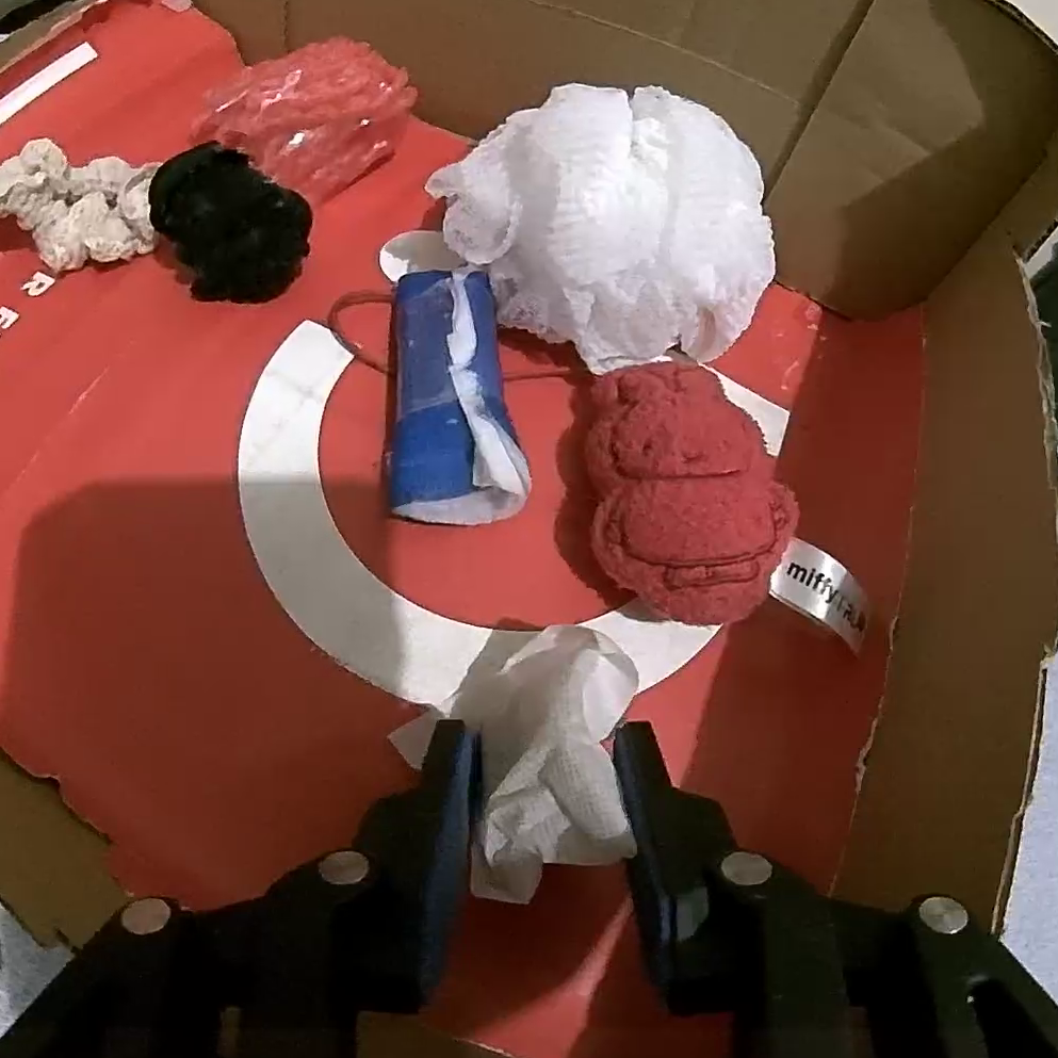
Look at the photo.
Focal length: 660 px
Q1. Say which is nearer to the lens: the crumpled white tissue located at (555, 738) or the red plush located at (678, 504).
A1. The crumpled white tissue is closest.

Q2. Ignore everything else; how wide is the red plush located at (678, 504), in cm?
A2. Probably around 4.2 cm.

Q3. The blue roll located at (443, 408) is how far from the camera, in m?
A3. The camera is 0.142 m from the blue roll located at (443, 408).

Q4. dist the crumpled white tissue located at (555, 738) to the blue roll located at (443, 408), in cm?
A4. 7.9 cm or so.

